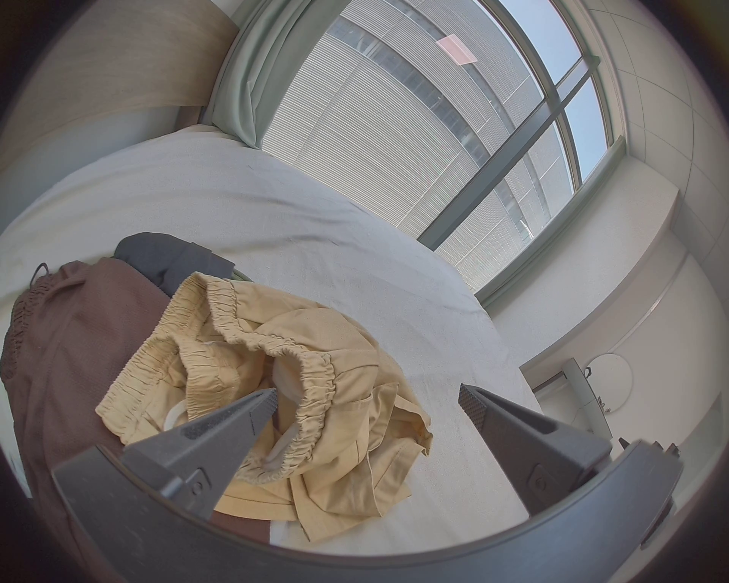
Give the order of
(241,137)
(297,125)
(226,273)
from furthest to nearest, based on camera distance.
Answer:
(297,125) > (241,137) > (226,273)

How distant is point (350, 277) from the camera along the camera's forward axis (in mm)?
460

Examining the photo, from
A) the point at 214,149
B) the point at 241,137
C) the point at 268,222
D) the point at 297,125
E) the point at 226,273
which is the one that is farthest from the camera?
the point at 297,125

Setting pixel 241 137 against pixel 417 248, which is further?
pixel 417 248

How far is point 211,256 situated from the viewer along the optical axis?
0.211 meters

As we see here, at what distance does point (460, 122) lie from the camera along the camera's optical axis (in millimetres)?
933

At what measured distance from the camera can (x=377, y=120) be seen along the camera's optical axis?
2.903ft

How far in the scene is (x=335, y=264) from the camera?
1.500ft

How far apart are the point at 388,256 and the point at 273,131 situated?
0.917 meters

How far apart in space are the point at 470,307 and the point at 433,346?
0.699m

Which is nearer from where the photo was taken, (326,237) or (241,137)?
(326,237)

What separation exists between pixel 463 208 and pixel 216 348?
1544 millimetres

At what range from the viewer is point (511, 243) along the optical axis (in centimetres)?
162.8

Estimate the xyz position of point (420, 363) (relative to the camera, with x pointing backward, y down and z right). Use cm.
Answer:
(-40.1, 15.3, 12.0)

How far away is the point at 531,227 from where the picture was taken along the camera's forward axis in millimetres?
1528

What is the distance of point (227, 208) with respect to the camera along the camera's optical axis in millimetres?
334

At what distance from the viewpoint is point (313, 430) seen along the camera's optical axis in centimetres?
10.1

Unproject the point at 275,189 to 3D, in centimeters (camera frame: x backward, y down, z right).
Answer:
(-53.6, -31.8, -27.3)

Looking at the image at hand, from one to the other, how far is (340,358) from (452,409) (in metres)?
0.364

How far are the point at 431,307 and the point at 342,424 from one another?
58.4cm

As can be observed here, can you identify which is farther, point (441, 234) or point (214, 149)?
point (441, 234)

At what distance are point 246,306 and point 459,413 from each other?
1.470 feet

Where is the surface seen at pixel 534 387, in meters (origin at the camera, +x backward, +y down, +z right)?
(-1.730, 1.131, 2.021)
